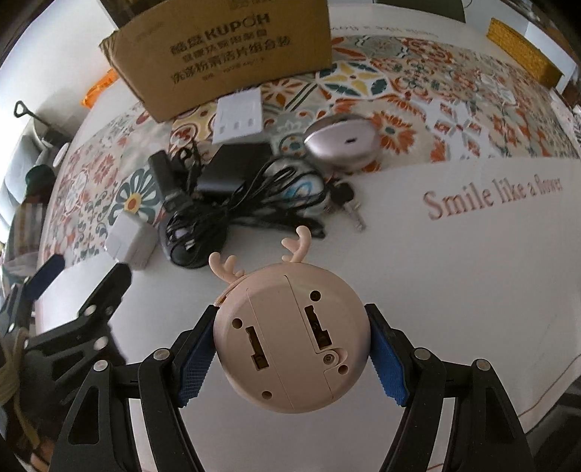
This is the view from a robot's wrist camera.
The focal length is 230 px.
(1) Is the spot at (381, 218) less than 4 in from the camera? Reply YES or NO.
Solution: NO
(2) I'm wondering how far the spot at (455, 223) is from the spot at (381, 218). I need it in inches.
Solution: 2.5 in
(3) What depth does the camera see the spot at (312, 283) at in inches?
Solution: 3.5 in
(4) How far does the camera sit from the spot at (343, 329) in inches?
Solution: 3.3 in
(5) Estimate the distance from the camera to the spot at (165, 345). I need it in inches.
Solution: 6.1 in
(6) What's the distance to the spot at (188, 230) from the camera position in inches?
Solution: 5.8 in
